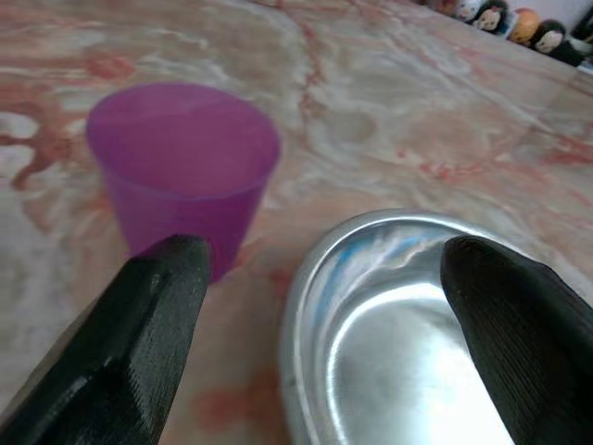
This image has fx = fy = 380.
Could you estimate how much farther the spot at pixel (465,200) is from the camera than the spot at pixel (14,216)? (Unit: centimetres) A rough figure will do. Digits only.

12

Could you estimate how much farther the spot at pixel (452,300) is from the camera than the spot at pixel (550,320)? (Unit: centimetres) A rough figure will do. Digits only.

3

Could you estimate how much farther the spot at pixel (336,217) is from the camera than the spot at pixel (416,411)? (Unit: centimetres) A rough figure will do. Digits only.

8

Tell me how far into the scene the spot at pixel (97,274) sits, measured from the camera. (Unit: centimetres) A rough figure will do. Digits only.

19

